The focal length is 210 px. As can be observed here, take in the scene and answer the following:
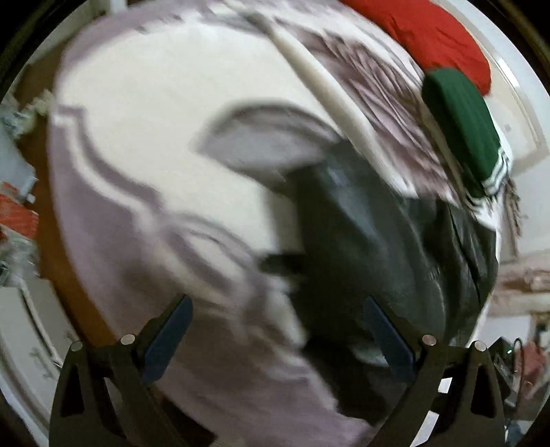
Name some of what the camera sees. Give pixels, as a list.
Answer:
- bed (213, 103)
- black leather jacket (395, 248)

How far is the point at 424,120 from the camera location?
35.3cm

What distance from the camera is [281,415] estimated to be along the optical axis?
17.2 cm

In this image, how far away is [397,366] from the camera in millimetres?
67

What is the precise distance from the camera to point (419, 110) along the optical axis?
36.0cm

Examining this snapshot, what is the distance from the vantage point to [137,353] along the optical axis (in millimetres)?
57

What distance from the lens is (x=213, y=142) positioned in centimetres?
19.4
